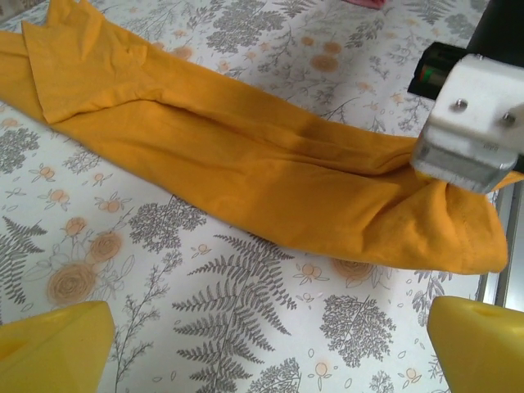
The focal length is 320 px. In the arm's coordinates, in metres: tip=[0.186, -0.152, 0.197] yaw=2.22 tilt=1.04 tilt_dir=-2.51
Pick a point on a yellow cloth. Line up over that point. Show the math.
Yellow cloth: pixel (313, 184)
Spot straight below the gripper: (263, 371)
Error right in the image ≈ 0.050 m
Error up in the image ≈ 0.160 m
Image right, in the arm's axes = (cos(yaw), sin(yaw)) = (cos(2.22), sin(2.22)) = (-0.605, 0.797)
Image up, in the arm's axes = (-sin(yaw), cos(yaw)) = (-0.797, -0.605)
Move = error right · image right + error up · image up = 0.050 · (-0.605, 0.797) + 0.160 · (-0.797, -0.605) = (-0.158, -0.057) m
Target = tip + move = (0.186, -0.152) + (-0.158, -0.057) = (0.028, -0.209) m
Distance to move = √((-0.158)² + (-0.057)²) = 0.168 m
Lined up before the move (within 0.02 m)? 0.168 ≥ 0.02, so no
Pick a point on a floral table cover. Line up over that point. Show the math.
Floral table cover: pixel (221, 310)
Spot straight below the gripper: (263, 371)
Error right in the image ≈ -0.036 m
Error up in the image ≈ 0.046 m
Image right, in the arm's axes = (cos(yaw), sin(yaw)) = (cos(2.22), sin(2.22)) = (-0.605, 0.797)
Image up, in the arm's axes = (-sin(yaw), cos(yaw)) = (-0.797, -0.605)
Move = error right · image right + error up · image up = -0.036 · (-0.605, 0.797) + 0.046 · (-0.797, -0.605) = (-0.015, -0.057) m
Target = tip + move = (0.186, -0.152) + (-0.015, -0.057) = (0.171, -0.209) m
Distance to move = √((-0.015)² + (-0.057)²) = 0.059 m
Lined up before the move (within 0.02 m)? 0.059 ≥ 0.02, so no
